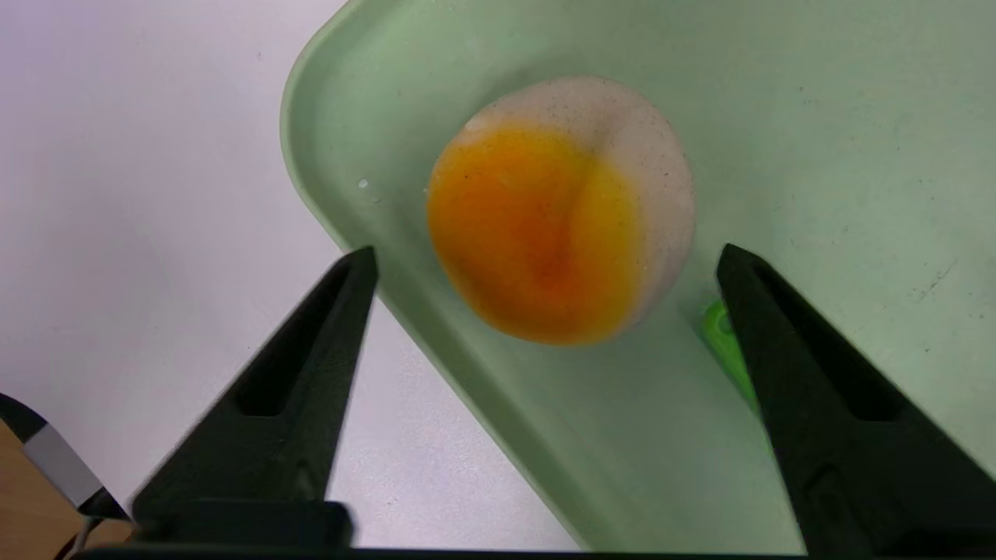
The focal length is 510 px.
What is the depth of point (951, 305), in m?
0.137
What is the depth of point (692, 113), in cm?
13.9
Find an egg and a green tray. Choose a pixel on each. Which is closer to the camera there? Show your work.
Egg: at (562, 203), depth ≈ 11.1 cm
Green tray: at (825, 98), depth ≈ 13.4 cm
Compare the depths: 11.1 < 13.4
Closer: egg
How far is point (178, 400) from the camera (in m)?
0.178
